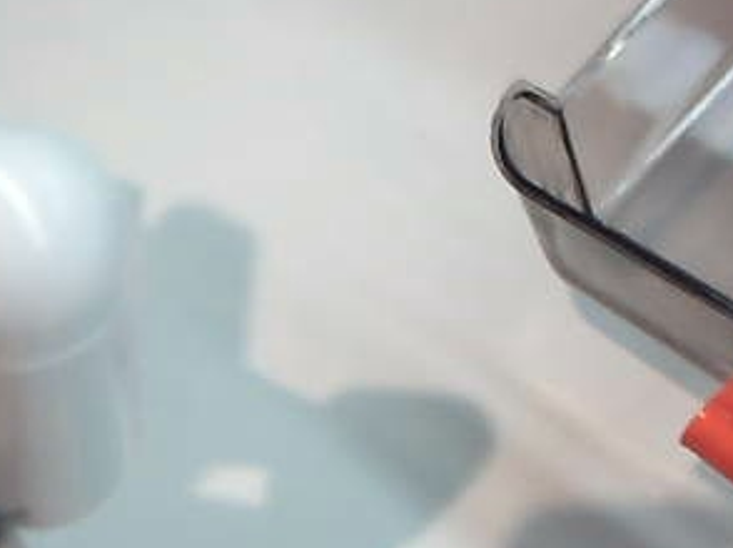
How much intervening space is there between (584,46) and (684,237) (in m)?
0.067

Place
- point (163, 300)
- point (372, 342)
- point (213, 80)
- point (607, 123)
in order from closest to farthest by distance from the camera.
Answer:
point (607, 123) < point (372, 342) < point (163, 300) < point (213, 80)

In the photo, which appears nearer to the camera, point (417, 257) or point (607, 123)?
point (607, 123)

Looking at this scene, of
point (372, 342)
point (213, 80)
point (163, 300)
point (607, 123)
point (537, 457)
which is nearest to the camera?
point (607, 123)

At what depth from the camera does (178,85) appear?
0.368 meters

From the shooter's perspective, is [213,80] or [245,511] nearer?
[245,511]

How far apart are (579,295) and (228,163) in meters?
0.116

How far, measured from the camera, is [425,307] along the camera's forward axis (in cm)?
30.4

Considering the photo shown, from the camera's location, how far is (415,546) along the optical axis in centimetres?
27.4

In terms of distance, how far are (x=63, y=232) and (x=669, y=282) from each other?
12.9 cm

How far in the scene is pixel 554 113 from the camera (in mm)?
211

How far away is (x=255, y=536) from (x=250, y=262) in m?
0.082

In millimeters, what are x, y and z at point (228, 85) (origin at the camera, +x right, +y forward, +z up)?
(-44, 362, 60)

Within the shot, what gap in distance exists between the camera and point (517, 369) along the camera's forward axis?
28.9 cm

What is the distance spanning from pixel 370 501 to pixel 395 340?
44mm

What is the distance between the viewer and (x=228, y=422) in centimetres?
30.4

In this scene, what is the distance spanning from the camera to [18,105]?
386 millimetres

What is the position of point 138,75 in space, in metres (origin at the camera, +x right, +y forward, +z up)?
(-0.076, 0.375, 0.066)

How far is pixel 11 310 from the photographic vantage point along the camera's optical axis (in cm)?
9.0

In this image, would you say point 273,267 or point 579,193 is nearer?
point 579,193

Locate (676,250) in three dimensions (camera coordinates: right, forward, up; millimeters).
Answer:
(76, 293, 5)

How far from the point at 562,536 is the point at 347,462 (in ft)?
0.184

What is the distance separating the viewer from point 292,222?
330 mm
